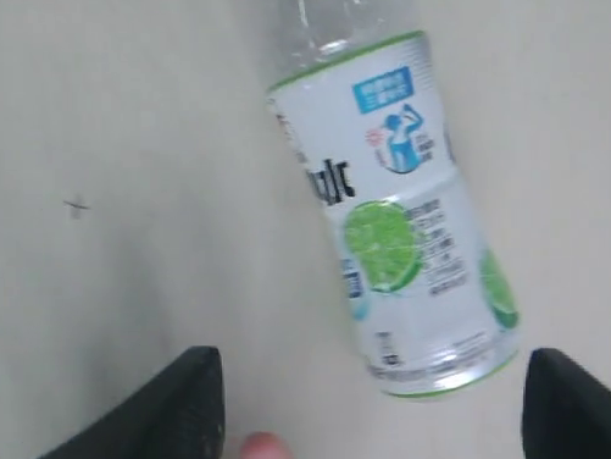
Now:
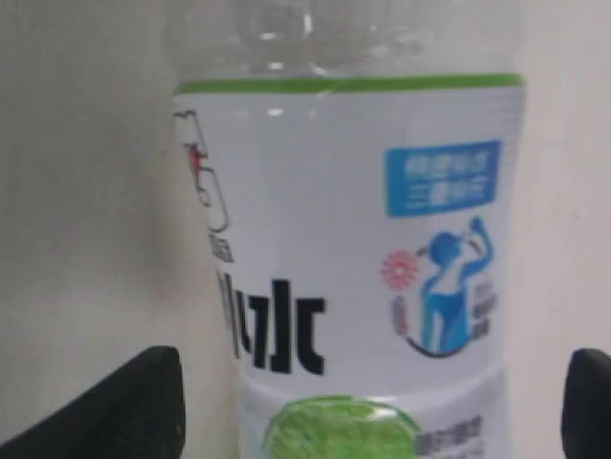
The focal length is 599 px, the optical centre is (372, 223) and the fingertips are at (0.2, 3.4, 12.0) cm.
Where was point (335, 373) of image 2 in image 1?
[359, 193]
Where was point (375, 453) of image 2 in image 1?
[387, 224]
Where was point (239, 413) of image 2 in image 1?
[330, 235]
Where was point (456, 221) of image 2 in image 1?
[395, 108]
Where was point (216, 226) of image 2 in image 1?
[296, 148]
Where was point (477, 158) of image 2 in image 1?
[396, 77]
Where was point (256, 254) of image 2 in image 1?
[315, 153]
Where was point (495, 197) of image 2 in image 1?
[414, 92]
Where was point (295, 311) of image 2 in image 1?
[336, 171]
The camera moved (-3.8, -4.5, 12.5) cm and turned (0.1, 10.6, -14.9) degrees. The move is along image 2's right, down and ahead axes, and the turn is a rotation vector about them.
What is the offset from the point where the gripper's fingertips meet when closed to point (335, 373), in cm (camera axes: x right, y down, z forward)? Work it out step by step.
In image 1: (359, 193)
Lens distortion: small
With the camera's turn undone = (359, 193) rotated by (-0.1, -10.6, 14.9) degrees = (256, 177)
Parallax in y = 177 - 373 = -196 px
Pixels from centre = 177 - 223 = -46 px
Depth = (focal length * move down - pixels from centre * move ahead) / parallax = (599 * (-4.5) - (-46) * 12.5) / (-196) = (-2695.5 - (-575)) / (-196) = -2120.5 / (-196) = 10.8 cm
Right of the camera = (x - centre x) * depth / focal length = (335 - 372) * 10.8 / 599 = -0.7 cm
Down from the camera = (y - centre y) * depth / focal length = (373 - 223) * 10.8 / 599 = 2.7 cm
From the fingertips = (right, down, depth) - fingertips = (-0.7, 2.7, 10.8) - (0.2, 3.4, 12.0) = (-0.9, -0.7, -1.2) cm
If I closed now, would that point be between the fingertips? maybe
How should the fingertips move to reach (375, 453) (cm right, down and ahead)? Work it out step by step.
In image 1: (387, 224)
Lens distortion: small
With the camera's turn undone = (387, 224) rotated by (-0.1, -10.6, 14.9) degrees = (276, 214)
Parallax in y = 214 - 453 = -239 px
Pixels from centre = 214 - 223 = -9 px
Depth = (focal length * move down - pixels from centre * move ahead) / parallax = (599 * (-4.5) - (-9) * 12.5) / (-239) = (-2695.5 - (-112.5)) / (-239) = -2583 / (-239) = 10.8 cm
Right of the camera = (x - centre x) * depth / focal length = (375 - 372) * 10.8 / 599 = 0.1 cm
Down from the camera = (y - centre y) * depth / focal length = (453 - 223) * 10.8 / 599 = 4.1 cm
From the fingertips = (right, down, depth) - fingertips = (0.1, 4.1, 10.8) - (0.2, 3.4, 12.0) = (-0.1, 0.7, -1.2) cm
If I closed now, would that point be between the fingertips? yes
